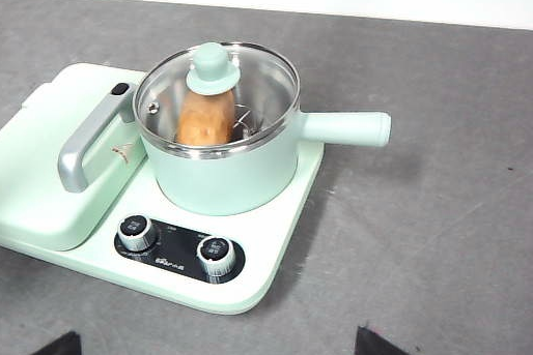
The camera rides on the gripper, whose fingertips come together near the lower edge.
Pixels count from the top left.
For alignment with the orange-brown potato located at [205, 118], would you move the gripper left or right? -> left
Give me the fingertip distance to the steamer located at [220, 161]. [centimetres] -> 29.5 centimeters
